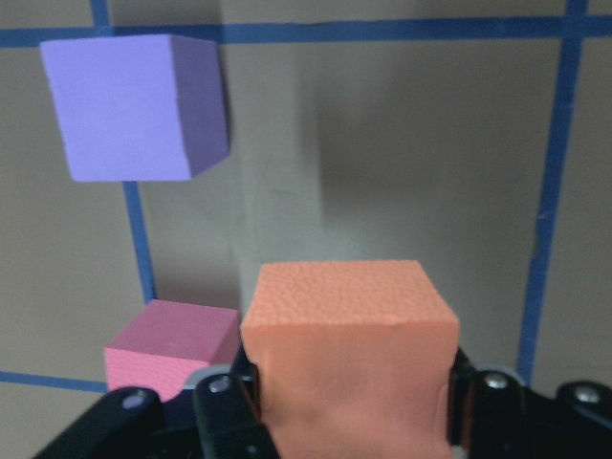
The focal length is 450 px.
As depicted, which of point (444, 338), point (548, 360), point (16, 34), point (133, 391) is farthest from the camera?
point (548, 360)

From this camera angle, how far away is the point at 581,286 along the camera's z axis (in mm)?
254

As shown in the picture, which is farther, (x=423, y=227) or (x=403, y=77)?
(x=423, y=227)

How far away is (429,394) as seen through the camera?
5.02 inches

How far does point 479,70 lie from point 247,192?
0.461 feet

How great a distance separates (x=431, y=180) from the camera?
0.804ft

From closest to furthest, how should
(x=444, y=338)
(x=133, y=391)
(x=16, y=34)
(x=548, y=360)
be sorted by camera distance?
(x=133, y=391), (x=444, y=338), (x=16, y=34), (x=548, y=360)

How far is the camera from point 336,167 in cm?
25.0

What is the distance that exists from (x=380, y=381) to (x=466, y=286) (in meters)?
0.15

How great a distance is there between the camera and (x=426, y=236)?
257 millimetres

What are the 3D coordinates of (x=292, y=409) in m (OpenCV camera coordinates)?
(-0.006, 0.053, 0.129)

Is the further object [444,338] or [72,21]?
[72,21]

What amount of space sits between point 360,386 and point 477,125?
0.527 feet

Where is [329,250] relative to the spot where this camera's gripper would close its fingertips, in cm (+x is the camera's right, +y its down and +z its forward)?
(-0.2, -2.5, 10.9)

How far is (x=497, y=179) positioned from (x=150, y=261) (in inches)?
8.47

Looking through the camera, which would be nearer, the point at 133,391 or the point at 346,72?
the point at 133,391

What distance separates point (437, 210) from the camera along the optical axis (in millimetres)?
250

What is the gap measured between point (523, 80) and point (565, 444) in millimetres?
180

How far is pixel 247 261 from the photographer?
27.9cm

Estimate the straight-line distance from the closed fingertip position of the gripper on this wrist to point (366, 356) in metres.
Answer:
0.04

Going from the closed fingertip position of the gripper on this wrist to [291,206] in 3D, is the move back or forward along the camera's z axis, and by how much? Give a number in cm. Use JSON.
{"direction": "forward", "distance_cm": 10.3}

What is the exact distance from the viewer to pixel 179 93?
191 mm

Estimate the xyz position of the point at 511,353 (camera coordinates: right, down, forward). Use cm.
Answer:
(12.2, 7.7, 27.5)

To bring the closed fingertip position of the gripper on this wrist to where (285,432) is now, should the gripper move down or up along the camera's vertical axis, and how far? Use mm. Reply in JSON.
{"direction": "down", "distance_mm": 21}

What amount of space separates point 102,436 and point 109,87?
151mm

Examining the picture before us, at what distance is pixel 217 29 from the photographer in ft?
0.77

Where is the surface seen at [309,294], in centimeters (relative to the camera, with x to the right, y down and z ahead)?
(-0.1, 2.1, 14.2)
